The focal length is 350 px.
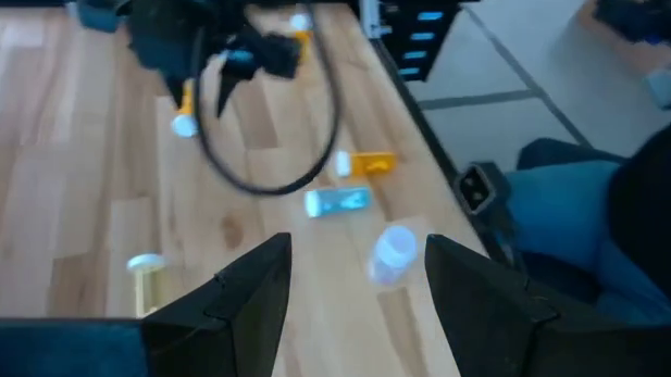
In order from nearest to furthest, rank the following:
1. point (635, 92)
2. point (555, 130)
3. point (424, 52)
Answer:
1. point (424, 52)
2. point (555, 130)
3. point (635, 92)

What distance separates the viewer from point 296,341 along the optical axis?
29.4 centimetres

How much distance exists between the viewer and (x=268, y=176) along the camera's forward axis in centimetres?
38.1

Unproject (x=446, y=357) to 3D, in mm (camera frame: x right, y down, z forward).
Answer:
(97, 149, 307)

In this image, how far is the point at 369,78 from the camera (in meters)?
0.503

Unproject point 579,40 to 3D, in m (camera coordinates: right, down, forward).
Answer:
(1.640, -0.996, 2.362)

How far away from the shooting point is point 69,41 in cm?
45.2

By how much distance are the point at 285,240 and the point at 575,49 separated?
9.372 ft

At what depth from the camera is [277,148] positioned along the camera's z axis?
0.405 meters

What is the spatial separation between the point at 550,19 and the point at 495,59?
0.826 meters

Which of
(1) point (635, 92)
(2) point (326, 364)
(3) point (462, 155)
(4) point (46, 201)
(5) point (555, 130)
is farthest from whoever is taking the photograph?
(1) point (635, 92)

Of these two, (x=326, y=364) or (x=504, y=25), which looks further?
(x=504, y=25)

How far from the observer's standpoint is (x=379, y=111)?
18.39 inches

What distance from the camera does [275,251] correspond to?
0.089m

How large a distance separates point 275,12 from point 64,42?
29.4 centimetres

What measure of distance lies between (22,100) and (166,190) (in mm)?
210

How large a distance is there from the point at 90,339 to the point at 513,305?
0.216 feet

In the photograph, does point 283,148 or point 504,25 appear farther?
point 504,25

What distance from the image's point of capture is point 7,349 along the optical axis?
33 millimetres

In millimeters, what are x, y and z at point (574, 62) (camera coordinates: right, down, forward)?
(1499, -791, 2199)

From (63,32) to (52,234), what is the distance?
1.018 feet

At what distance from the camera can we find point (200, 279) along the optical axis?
1.013ft
